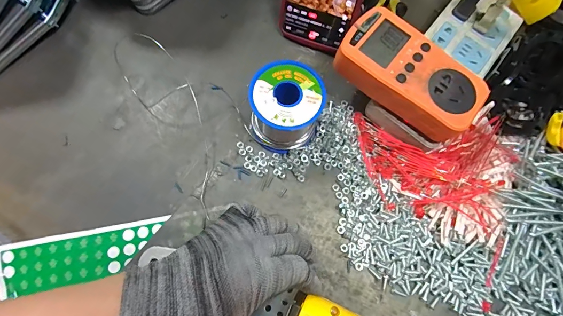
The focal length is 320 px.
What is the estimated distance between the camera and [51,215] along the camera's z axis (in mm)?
301

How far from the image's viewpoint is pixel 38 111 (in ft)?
1.112

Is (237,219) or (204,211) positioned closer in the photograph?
(237,219)

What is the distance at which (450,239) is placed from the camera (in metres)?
0.300

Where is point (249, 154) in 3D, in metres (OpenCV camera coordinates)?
(-0.032, -0.003, 0.325)

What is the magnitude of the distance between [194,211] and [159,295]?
0.334 ft

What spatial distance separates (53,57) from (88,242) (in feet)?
0.709

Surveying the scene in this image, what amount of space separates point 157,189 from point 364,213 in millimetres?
199

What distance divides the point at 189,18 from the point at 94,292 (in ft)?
0.993

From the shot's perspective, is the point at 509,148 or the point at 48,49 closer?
the point at 509,148

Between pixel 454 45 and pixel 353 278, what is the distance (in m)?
0.257

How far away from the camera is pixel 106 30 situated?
0.362 metres

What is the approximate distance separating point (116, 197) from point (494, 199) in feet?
1.165

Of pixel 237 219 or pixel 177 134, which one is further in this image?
pixel 177 134

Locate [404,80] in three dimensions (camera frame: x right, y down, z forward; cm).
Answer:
(10.4, -6.5, 27.3)

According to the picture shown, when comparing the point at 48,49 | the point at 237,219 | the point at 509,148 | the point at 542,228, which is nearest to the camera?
the point at 237,219

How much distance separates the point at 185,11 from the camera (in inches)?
15.14

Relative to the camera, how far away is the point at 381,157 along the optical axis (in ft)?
1.045

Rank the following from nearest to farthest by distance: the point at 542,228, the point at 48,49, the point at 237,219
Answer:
1. the point at 237,219
2. the point at 542,228
3. the point at 48,49

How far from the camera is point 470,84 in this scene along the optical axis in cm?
27.9

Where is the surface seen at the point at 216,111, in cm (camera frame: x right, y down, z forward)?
(-6.9, -4.9, 34.4)

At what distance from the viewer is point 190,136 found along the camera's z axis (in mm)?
335

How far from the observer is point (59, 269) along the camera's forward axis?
28.6cm
